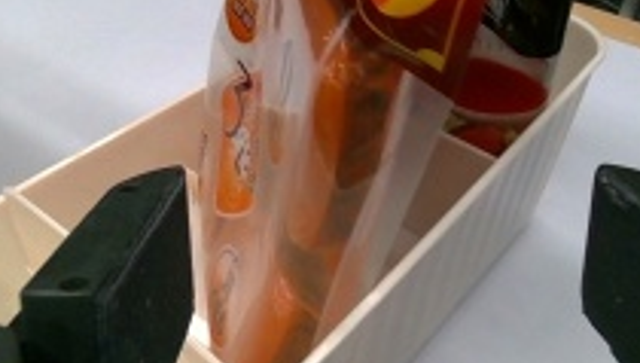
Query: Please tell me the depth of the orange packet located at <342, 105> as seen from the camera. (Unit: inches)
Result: 5.5
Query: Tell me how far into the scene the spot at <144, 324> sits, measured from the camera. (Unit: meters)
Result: 0.079
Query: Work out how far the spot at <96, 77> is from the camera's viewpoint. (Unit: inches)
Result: 15.2
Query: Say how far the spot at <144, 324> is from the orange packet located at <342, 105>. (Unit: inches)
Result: 2.9
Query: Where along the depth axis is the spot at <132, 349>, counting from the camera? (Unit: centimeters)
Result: 7.6
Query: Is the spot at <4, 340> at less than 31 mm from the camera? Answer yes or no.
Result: no
